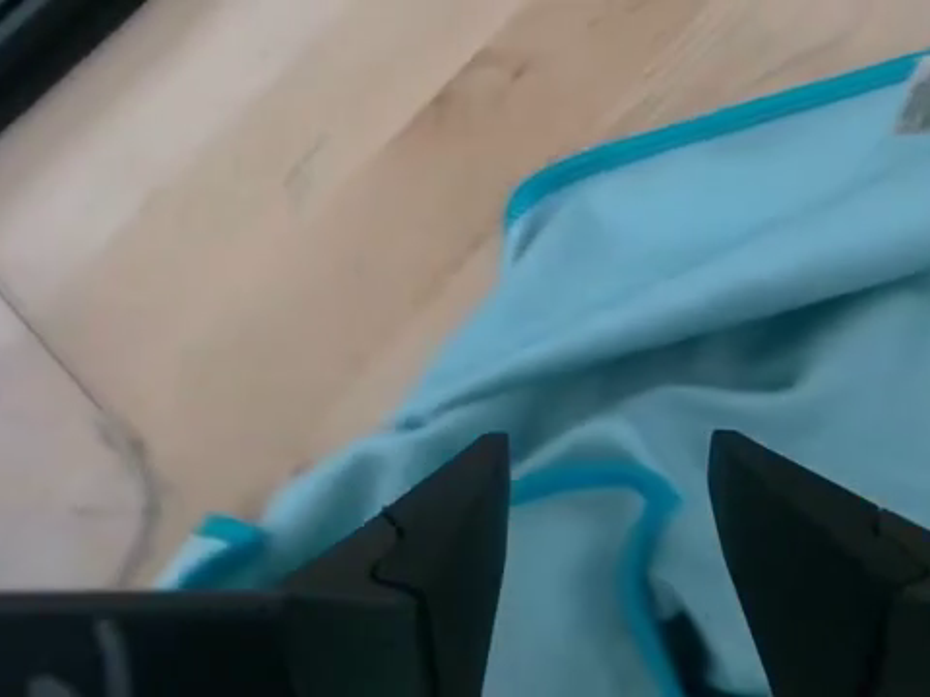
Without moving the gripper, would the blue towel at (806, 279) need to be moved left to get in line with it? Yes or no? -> yes
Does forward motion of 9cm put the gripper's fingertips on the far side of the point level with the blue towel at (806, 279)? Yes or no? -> yes
